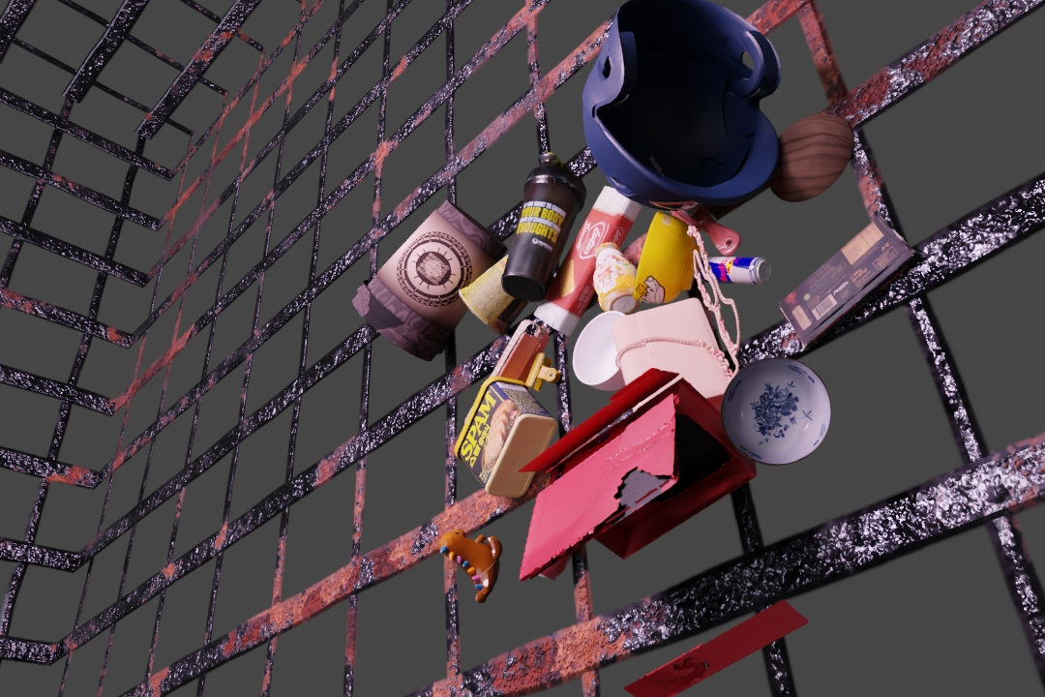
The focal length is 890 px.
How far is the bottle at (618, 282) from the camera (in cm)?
121.4
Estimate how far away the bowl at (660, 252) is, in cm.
112.7
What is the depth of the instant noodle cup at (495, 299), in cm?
137.1
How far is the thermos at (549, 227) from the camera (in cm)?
132.0
